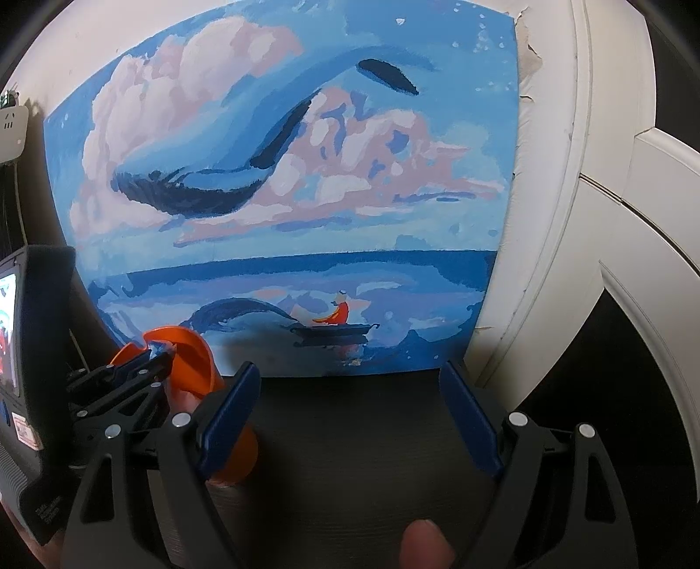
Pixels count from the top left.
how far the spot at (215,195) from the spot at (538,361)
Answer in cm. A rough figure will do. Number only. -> 40
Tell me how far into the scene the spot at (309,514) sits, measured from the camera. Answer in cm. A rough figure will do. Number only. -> 20
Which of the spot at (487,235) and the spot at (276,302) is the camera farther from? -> spot at (276,302)
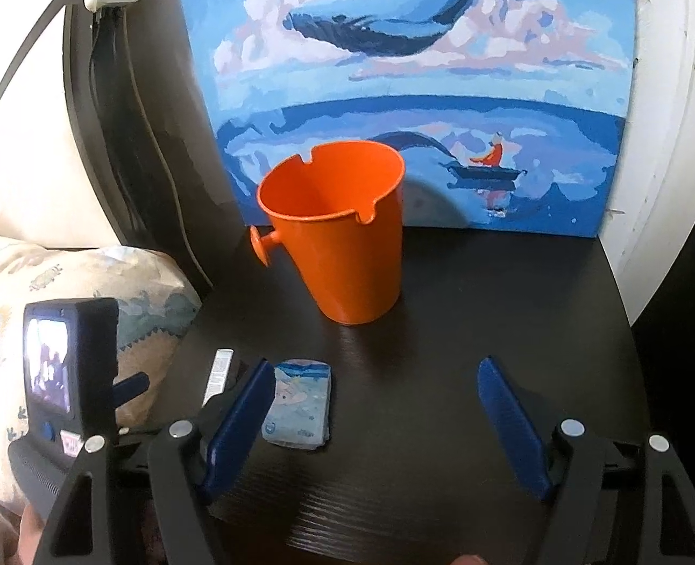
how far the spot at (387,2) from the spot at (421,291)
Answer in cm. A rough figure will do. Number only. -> 30
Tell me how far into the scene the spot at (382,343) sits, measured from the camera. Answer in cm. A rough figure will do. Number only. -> 31
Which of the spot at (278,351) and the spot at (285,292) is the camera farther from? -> spot at (285,292)
